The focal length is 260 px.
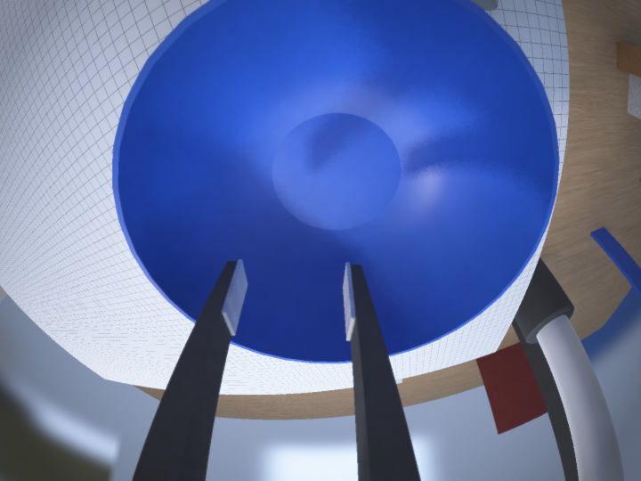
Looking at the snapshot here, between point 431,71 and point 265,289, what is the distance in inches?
5.85

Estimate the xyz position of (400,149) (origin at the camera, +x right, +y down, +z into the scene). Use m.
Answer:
(0.044, -0.050, 0.133)

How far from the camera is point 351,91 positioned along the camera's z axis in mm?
112

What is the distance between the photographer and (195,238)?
0.128 metres

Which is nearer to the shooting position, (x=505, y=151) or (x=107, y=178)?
(x=505, y=151)

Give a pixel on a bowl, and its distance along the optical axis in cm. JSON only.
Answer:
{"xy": [336, 167], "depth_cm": 14.1}

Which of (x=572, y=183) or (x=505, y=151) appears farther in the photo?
(x=572, y=183)

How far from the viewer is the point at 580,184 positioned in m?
1.074

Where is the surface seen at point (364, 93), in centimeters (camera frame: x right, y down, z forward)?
(2.1, -7.2, 11.2)

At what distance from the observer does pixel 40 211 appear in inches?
5.97

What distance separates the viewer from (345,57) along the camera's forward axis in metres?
0.091

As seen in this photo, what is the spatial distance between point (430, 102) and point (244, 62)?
84mm

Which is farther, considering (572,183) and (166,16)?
(572,183)

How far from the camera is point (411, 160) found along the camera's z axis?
13.6 centimetres

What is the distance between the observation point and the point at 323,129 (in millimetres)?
127

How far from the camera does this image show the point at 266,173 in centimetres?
14.2

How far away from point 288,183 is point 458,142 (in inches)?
3.78

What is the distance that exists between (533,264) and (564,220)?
183.0cm
